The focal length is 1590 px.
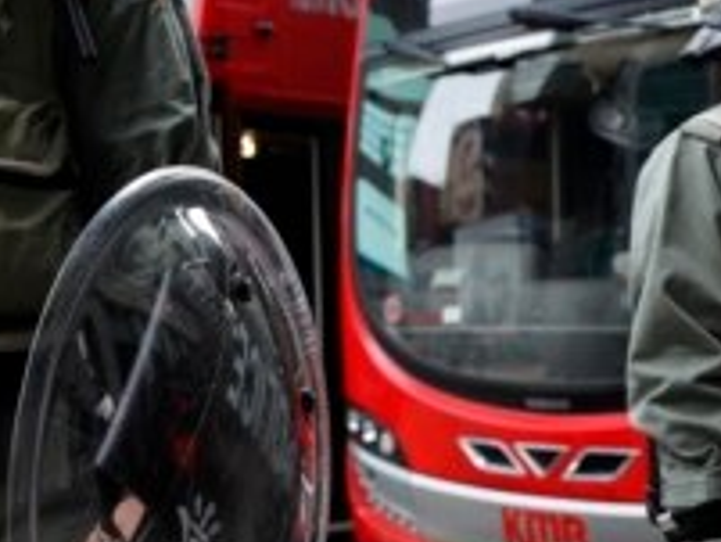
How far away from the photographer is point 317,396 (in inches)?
80.0

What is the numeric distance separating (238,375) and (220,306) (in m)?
0.08

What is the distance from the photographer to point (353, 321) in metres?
6.79

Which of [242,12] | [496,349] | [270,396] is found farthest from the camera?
[242,12]

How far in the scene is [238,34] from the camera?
25.9ft

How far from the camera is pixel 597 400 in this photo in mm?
5739

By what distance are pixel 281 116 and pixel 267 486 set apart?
6295 mm

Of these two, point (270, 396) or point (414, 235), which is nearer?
point (270, 396)

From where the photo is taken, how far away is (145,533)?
169 cm

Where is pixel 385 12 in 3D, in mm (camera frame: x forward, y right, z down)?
(6974, 109, -1132)

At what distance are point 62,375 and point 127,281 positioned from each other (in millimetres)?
127

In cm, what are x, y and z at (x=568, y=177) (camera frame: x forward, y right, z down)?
(610, 77, -36)

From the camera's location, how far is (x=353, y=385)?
676 centimetres

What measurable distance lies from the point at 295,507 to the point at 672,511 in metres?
0.86

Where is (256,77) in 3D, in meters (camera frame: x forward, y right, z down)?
(7.84, -0.51, -0.96)

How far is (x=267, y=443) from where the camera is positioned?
6.27 feet

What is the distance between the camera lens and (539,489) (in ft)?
19.0

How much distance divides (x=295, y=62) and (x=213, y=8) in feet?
1.93

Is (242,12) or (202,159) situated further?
(242,12)

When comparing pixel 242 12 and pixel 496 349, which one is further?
pixel 242 12

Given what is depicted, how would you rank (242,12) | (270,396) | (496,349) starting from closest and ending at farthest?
(270,396) → (496,349) → (242,12)

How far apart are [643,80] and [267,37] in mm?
2672

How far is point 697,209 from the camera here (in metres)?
2.73
